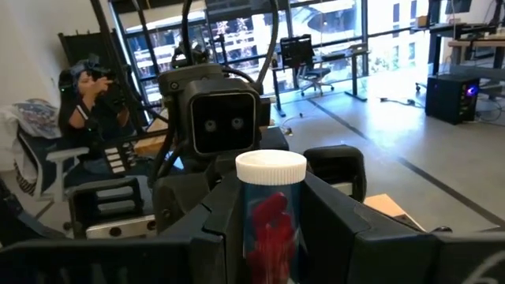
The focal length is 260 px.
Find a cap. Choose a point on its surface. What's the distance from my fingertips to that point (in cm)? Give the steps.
Where the fingertips would meet: pixel (276, 186), depth ≈ 10.9 cm
Cap: pixel (267, 166), depth ≈ 8.8 cm
Ahead = object depth − fingertip depth = 8.8 − 10.9 = -2.1 cm
Right of the fingertips ≈ -0.5 cm
Down from the fingertips ≈ -1.0 cm
Total distance = √(ahead² + right² + down²) = √((-2.1)² + (-0.5)² + (-1.0)²) = 2.4 cm
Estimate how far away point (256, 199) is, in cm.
8.9
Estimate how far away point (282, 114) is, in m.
4.499
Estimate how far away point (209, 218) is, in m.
0.067
